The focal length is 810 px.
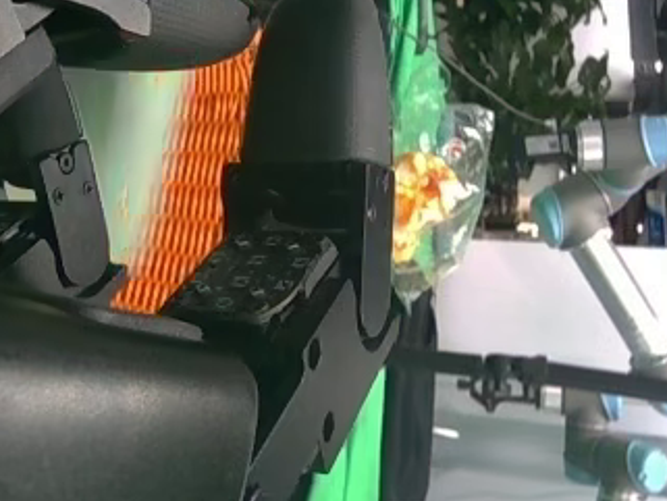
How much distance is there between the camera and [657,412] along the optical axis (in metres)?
1.766

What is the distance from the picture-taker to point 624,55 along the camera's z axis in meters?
5.277

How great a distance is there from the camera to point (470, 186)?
3.753 feet

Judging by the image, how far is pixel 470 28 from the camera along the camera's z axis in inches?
177.11

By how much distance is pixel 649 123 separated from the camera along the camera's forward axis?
1.275 meters

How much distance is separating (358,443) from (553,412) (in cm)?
67.6

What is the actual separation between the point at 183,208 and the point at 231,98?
8.6cm

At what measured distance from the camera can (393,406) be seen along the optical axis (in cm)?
124.1

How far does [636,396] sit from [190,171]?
589 mm

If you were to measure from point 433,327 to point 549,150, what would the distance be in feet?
1.228

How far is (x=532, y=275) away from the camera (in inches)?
84.15

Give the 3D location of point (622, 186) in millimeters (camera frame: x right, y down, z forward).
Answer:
(465, -106, 1340)

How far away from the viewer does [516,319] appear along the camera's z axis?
6.953 ft

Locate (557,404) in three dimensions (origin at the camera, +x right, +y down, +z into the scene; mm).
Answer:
(411, 281, 1557)

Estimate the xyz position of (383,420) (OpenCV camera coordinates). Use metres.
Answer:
(0.069, 0.242, 1.190)

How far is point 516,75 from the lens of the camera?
467.1 centimetres
